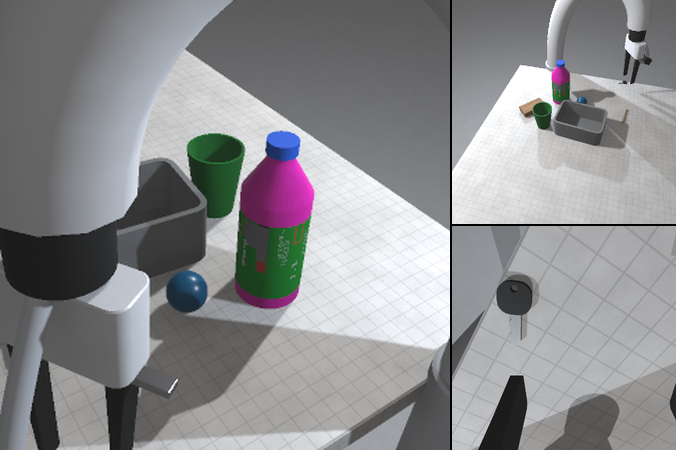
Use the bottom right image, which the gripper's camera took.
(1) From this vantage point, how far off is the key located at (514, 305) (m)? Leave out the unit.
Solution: 0.123
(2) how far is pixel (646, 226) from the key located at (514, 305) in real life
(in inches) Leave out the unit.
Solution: 3.0
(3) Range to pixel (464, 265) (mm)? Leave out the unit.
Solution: 1032
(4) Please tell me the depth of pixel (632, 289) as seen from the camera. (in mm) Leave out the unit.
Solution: 120
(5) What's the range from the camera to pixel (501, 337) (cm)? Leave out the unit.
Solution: 13.6
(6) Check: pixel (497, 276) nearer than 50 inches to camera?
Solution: Yes.
